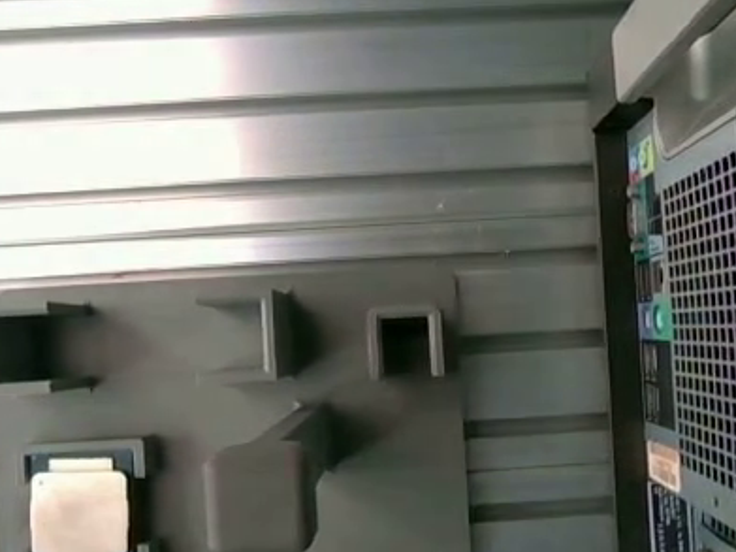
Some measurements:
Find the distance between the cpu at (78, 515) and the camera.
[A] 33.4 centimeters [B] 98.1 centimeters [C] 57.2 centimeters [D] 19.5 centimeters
A
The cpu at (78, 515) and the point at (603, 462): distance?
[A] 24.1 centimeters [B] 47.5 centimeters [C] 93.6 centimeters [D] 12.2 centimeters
A
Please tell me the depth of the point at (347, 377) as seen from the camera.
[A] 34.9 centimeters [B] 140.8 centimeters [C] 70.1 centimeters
A
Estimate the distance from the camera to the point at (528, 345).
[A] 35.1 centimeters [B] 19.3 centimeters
A
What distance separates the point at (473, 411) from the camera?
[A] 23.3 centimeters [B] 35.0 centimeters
B
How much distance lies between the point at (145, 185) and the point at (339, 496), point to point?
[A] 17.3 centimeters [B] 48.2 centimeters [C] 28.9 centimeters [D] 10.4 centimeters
A
